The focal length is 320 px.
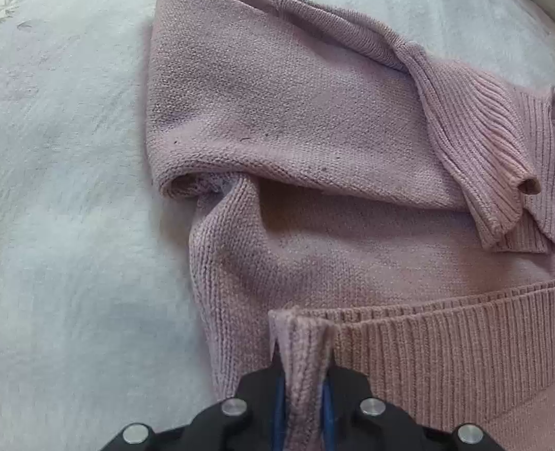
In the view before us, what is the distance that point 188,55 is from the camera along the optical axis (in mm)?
162

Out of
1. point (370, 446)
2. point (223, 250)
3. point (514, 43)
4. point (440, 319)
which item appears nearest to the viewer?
point (370, 446)

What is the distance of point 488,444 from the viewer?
51 millimetres

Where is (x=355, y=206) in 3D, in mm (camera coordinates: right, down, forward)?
(43, -11, 174)

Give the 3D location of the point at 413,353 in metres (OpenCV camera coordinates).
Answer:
(0.068, 0.063, 0.139)

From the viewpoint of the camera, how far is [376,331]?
0.454 feet

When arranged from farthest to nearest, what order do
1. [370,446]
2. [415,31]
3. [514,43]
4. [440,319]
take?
[514,43], [415,31], [440,319], [370,446]

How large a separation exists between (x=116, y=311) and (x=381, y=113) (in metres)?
0.198

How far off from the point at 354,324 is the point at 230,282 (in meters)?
0.060

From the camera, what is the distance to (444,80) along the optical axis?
0.644 feet

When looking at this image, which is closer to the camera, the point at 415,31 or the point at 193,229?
the point at 193,229

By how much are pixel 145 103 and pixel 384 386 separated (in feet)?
0.634

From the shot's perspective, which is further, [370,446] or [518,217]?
[518,217]

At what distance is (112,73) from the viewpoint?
0.504 feet

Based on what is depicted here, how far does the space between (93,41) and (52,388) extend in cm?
19.7

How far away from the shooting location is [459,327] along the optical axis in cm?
14.9

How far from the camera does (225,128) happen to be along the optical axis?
0.524 feet

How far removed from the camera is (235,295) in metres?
0.124

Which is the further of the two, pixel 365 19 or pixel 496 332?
pixel 365 19

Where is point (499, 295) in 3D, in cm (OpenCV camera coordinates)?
(14.3, 4.1, 16.5)

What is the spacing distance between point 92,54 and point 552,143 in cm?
35.9

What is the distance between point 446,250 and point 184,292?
0.151m

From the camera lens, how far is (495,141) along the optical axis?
0.172m
